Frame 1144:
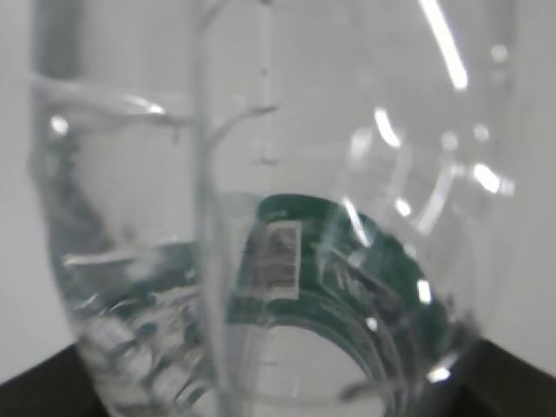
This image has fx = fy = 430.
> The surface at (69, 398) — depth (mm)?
The distance from the camera to the surface at (69, 398) is 62 millimeters.
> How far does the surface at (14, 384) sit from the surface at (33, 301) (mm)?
The distance of the surface at (33, 301) from the surface at (14, 384) is about 311 millimeters.
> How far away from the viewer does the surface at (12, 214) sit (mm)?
In camera coordinates, the surface at (12, 214) has a depth of 305 millimeters.
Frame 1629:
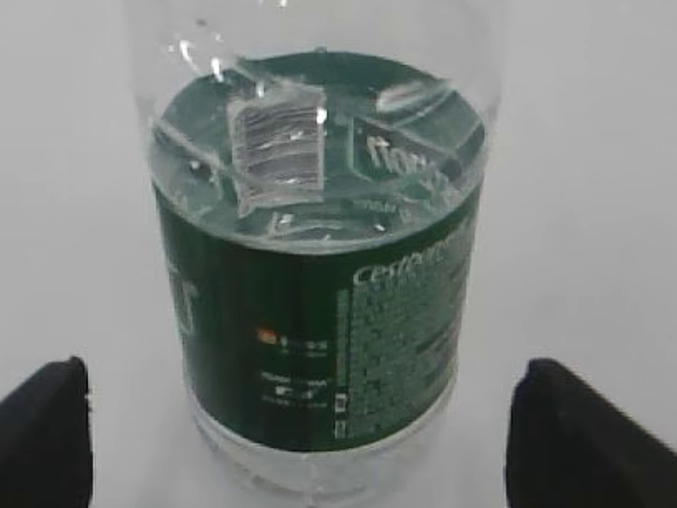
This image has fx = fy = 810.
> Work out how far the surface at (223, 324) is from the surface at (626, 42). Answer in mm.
The distance from the surface at (223, 324) to the surface at (626, 42) is 240 millimeters.
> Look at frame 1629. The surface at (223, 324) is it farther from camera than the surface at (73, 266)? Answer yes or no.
no
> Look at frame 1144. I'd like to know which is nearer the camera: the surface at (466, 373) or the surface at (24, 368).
Between the surface at (466, 373) and the surface at (24, 368), the lens is nearest to the surface at (466, 373).
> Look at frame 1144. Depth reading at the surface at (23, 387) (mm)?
The camera sees the surface at (23, 387) at a depth of 65 millimeters.
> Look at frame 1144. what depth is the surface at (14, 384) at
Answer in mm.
In camera coordinates, the surface at (14, 384) has a depth of 66 millimeters.
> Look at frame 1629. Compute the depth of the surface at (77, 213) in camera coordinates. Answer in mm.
From the lens, the surface at (77, 213) is about 243 millimeters away.
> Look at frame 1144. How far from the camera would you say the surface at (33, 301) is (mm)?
As far as I can tell, the surface at (33, 301) is 333 millimeters from the camera.
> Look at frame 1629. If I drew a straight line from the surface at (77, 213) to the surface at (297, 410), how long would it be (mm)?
The estimated distance from the surface at (297, 410) to the surface at (77, 213) is 124 millimeters.
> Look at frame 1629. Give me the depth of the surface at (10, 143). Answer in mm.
The surface at (10, 143) appears at a camera distance of 266 millimeters.
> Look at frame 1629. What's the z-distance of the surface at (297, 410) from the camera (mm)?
As far as I can tell, the surface at (297, 410) is 151 millimeters from the camera.
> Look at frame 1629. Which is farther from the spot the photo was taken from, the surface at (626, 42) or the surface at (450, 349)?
Seen from the camera, of the surface at (626, 42) and the surface at (450, 349) the further one is the surface at (626, 42).
